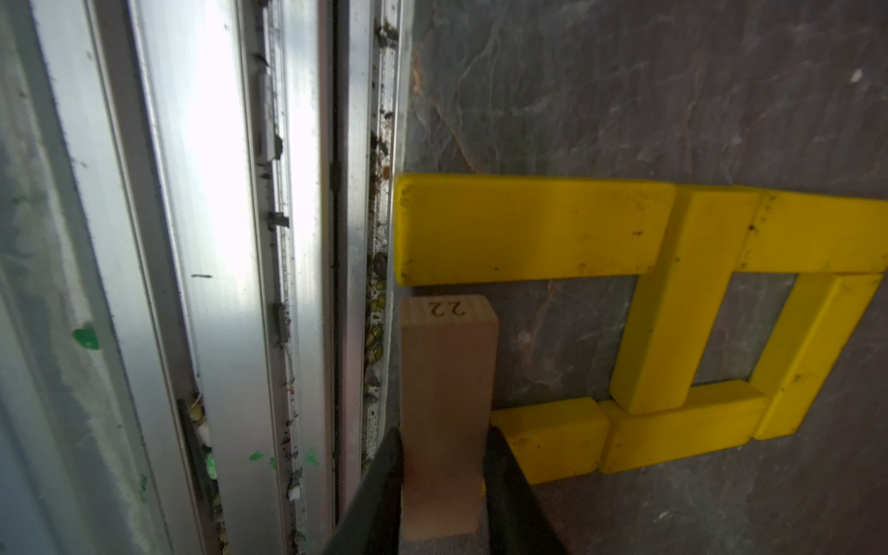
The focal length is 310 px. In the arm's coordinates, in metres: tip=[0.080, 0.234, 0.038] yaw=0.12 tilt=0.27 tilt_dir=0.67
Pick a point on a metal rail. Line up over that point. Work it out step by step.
Metal rail: at (308, 241)
Going straight down, the gripper lands at: (441, 449)
Error right in the picture: about -0.036 m
Error up in the picture: about 0.056 m
Picture right, in the arm's axes = (cos(yaw), sin(yaw)) = (cos(0.12), sin(0.12)) = (0.993, 0.120)
Picture up, in the arm's axes = (-sin(yaw), cos(yaw)) = (-0.120, 0.993)
Move = error right * picture right + error up * picture up = -0.036 * (0.993, 0.120) + 0.056 * (-0.120, 0.993) = (-0.042, 0.051) m
Target = tip + move = (0.080, 0.234) + (-0.042, 0.051) = (0.038, 0.285) m
Distance to move = sqrt((-0.042)^2 + 0.051^2) = 0.066 m
Lined up already (within 0.02 m)? 0.066 >= 0.02, so no
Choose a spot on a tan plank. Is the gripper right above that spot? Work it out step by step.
Tan plank: at (447, 384)
Going straight down, the gripper lands at: (441, 449)
Error right in the picture: about 0.000 m
Error up in the picture: about 0.026 m
Picture right, in the arm's axes = (cos(yaw), sin(yaw)) = (cos(0.12), sin(0.12)) = (0.993, 0.120)
Picture up, in the arm's axes = (-sin(yaw), cos(yaw)) = (-0.120, 0.993)
Move = error right * picture right + error up * picture up = 0.000 * (0.993, 0.120) + 0.026 * (-0.120, 0.993) = (-0.003, 0.026) m
Target = tip + move = (0.080, 0.234) + (-0.003, 0.026) = (0.077, 0.260) m
Distance to move = sqrt((-0.003)^2 + 0.026^2) = 0.026 m
Lined up (within 0.02 m)? 0.026 >= 0.02, so no
